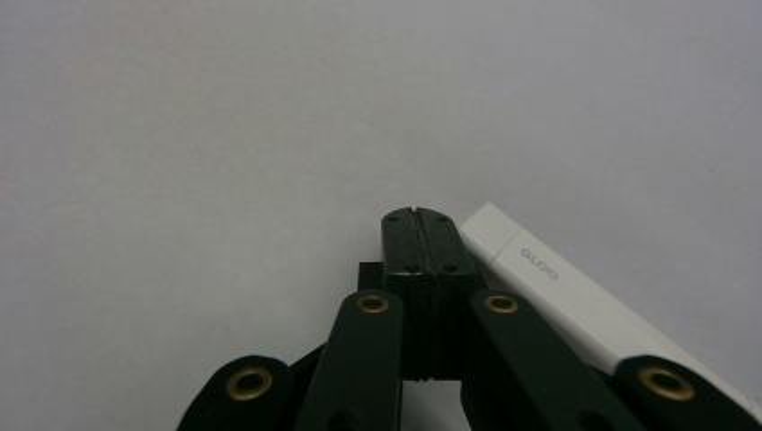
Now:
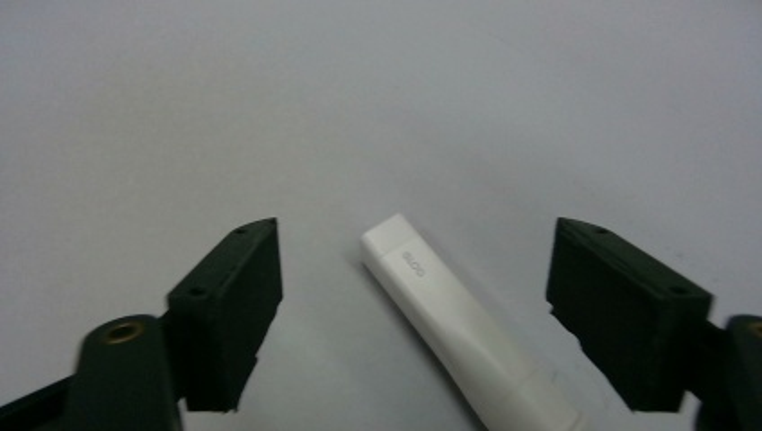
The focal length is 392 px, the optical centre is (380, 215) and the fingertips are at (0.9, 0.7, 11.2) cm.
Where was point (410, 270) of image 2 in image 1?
[539, 271]
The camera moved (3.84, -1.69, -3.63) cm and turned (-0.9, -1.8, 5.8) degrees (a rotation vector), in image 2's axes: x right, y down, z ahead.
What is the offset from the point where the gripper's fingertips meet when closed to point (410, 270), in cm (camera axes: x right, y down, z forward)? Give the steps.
Same point in image 1: (539, 271)
Lens distortion: small
Without the rotation = (539, 271) rotated by (0.9, 1.8, -5.8) degrees = (558, 248)
Shift in x = 558 - 410 = 148 px
Pixels from centre = 558 - 380 = 178 px
Depth = (focal length · move right - pixels from centre · move ahead) / shift = (392 · 3.84 - 178 · (-3.63)) / 148 = (1505.28 - (-646.14)) / 148 = 2151.42 / 148 = 14.5 cm
Right of the camera = (x - centre x) · depth / focal length = (410 - 380) · 14.5 / 392 = 1.1 cm
Down from the camera = (y - centre y) · depth / focal length = (270 - 215) · 14.5 / 392 = 2.0 cm
From the fingertips = (right, down, depth) - fingertips = (1.1, 2.0, 14.5) - (0.9, 0.7, 11.2) = (0.2, 1.3, 3.3) cm
Is that point where the fingertips would close? no
